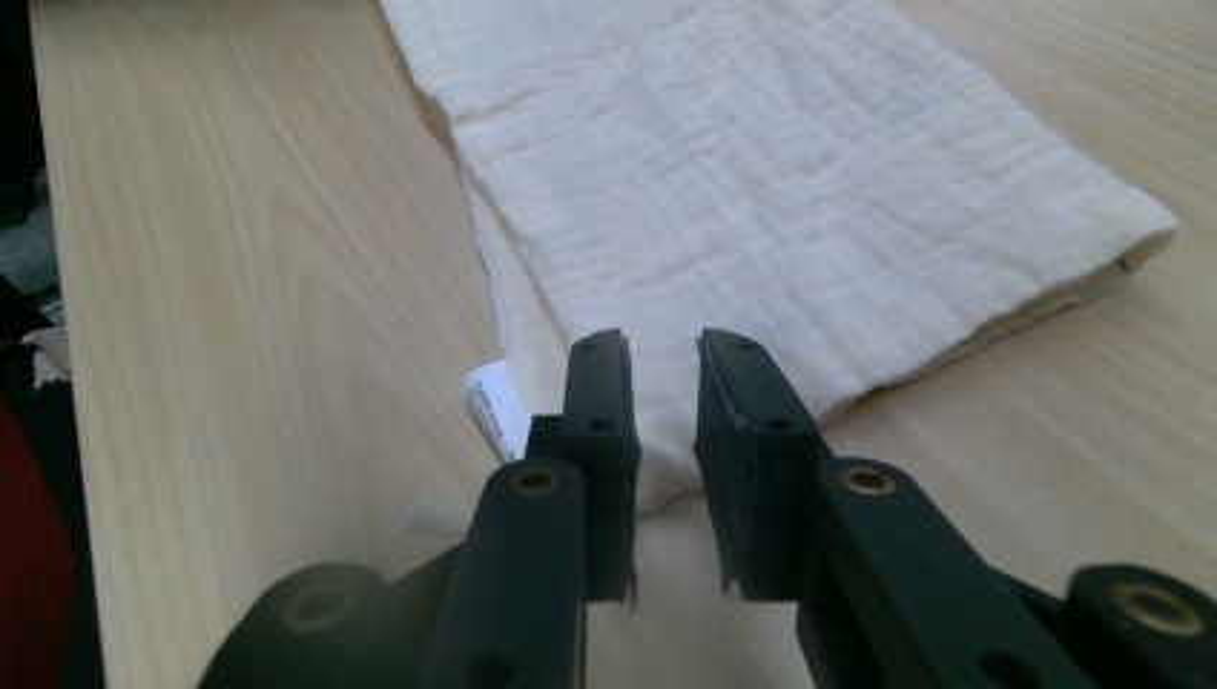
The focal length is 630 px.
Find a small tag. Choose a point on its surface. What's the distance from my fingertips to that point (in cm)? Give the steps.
Where the fingertips would meet: at (656, 380), depth ≈ 11.2 cm
Small tag: at (503, 420), depth ≈ 14.3 cm
Ahead = object depth - fingertip depth = 14.3 - 11.2 = 3.1 cm
Right of the fingertips ≈ -3.2 cm
Down from the fingertips ≈ 1.1 cm
Total distance = sqrt(ahead^2 + right^2 + down^2) = sqrt(3.1^2 + (-3.2)^2 + 1.1^2) = 4.6 cm
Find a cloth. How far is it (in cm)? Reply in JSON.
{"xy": [753, 170], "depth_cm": 17.0}
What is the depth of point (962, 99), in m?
0.172
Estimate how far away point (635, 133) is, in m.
0.186
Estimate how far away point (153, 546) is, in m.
0.143
